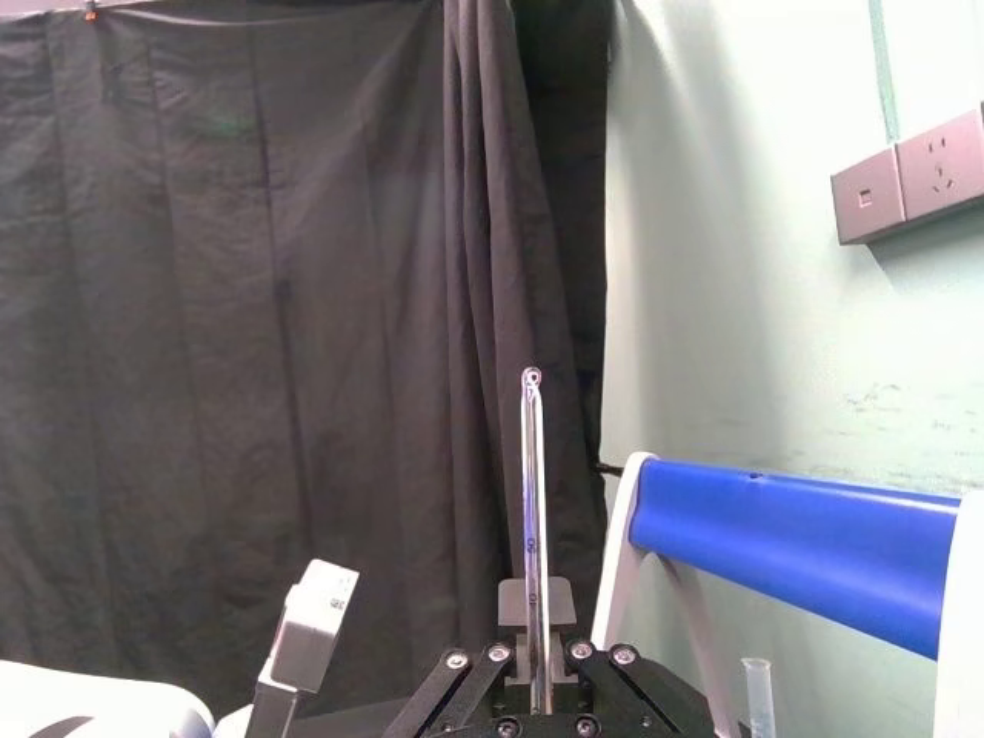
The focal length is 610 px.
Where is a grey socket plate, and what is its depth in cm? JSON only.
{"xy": [910, 172], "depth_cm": 62.2}
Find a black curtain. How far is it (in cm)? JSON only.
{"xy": [232, 386], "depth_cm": 113.5}
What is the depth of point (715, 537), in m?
0.401
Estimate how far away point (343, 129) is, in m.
1.170
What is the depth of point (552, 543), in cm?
88.2
